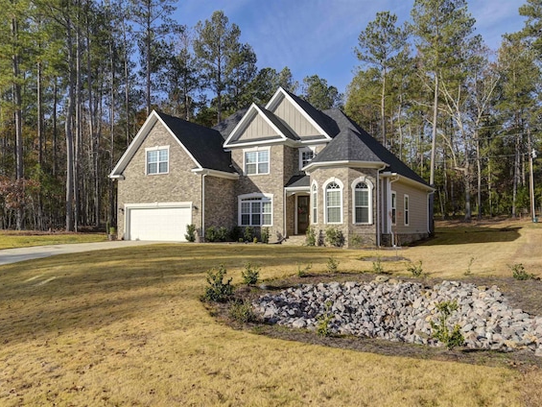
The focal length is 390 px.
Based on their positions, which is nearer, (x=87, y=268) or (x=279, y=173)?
(x=87, y=268)

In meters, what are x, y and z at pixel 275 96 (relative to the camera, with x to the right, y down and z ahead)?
(0.29, -6.24, 22.56)

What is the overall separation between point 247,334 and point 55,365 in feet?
7.87

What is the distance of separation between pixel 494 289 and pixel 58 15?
31.5 meters

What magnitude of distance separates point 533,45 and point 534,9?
100 inches

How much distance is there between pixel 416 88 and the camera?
124ft

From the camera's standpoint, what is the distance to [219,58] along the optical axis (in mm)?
38210

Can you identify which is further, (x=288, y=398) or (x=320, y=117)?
(x=320, y=117)

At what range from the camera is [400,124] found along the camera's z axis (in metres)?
41.0

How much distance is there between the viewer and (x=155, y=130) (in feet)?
74.4

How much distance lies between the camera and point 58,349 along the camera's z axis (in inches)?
204

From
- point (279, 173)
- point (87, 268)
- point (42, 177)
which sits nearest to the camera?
point (87, 268)

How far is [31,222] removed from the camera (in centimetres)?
3536

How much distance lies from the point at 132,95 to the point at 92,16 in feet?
39.4

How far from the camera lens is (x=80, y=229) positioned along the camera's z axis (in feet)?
95.3

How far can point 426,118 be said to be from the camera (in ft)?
129

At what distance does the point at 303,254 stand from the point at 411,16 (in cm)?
2657

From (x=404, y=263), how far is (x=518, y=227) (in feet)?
67.0

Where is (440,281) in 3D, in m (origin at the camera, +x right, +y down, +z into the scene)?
(4.05, 1.86, 9.11)

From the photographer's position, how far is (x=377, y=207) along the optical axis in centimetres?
1747

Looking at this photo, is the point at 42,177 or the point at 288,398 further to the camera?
the point at 42,177

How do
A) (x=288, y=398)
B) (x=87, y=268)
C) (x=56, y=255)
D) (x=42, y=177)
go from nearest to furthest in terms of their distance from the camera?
(x=288, y=398), (x=87, y=268), (x=56, y=255), (x=42, y=177)

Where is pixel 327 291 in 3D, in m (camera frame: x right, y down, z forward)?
(1.31, 2.03, 8.89)
